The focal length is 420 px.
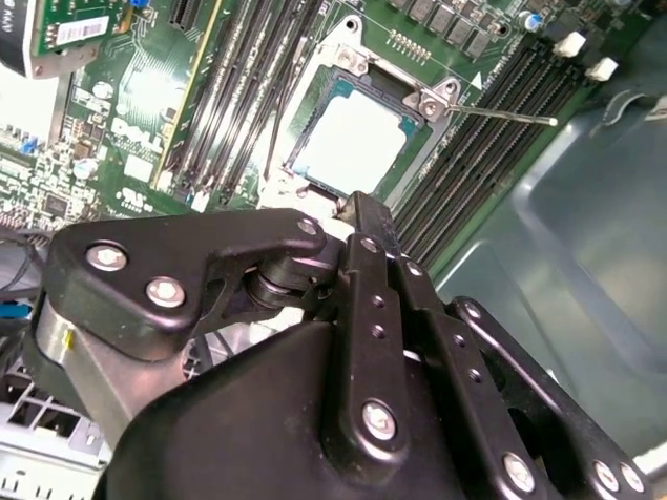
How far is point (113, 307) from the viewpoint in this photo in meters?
0.064

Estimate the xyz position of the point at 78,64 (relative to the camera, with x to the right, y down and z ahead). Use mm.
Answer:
(-101, -73, 162)

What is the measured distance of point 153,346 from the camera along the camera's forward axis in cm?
6.7

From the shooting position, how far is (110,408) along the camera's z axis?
6.3cm

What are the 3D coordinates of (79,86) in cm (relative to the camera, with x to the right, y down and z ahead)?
(-12.4, -8.0, 20.0)

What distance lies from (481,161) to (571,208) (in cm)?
5.1

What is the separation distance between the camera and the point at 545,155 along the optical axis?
0.219 m

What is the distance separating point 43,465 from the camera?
9.32 inches

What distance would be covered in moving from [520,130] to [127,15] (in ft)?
0.626

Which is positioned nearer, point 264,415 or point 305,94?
point 264,415

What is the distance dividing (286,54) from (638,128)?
15.7cm

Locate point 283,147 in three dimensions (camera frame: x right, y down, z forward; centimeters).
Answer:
(-2.6, -5.3, 21.6)

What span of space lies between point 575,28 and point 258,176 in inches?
6.36

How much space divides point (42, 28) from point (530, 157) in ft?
0.710

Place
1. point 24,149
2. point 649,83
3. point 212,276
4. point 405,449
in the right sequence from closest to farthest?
point 405,449, point 212,276, point 649,83, point 24,149

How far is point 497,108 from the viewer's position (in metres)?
0.206

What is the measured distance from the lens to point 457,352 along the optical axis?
0.089 m

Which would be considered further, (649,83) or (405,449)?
(649,83)

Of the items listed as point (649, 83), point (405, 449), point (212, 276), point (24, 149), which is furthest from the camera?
point (24, 149)

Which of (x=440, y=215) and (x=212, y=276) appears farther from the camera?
(x=440, y=215)

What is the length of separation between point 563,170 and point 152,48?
20.8 cm

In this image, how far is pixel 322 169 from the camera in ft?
0.713

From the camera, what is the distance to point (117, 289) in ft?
0.213
